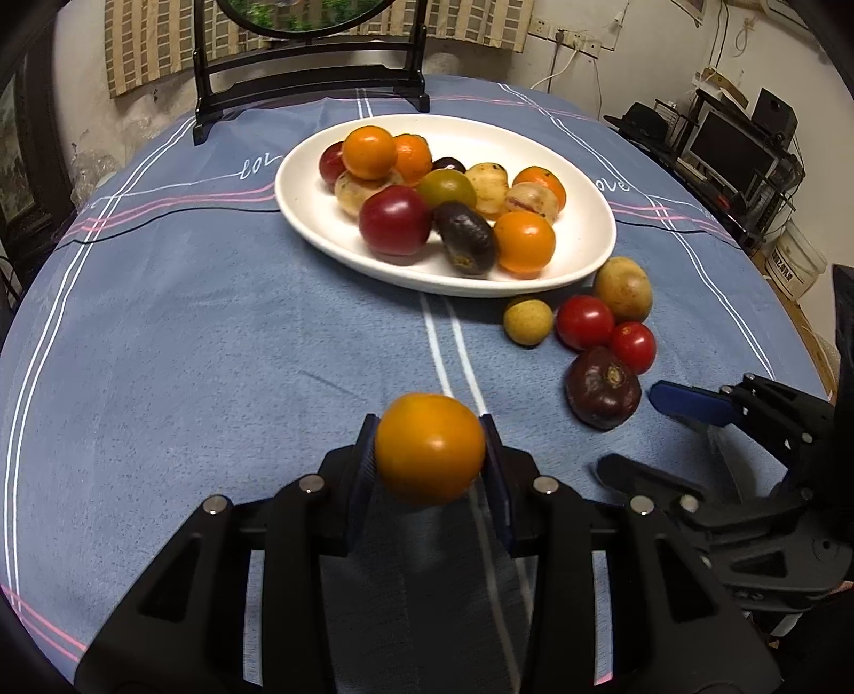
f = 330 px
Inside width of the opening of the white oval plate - 24.6 cm
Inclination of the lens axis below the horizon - 57°
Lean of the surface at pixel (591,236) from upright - 40°
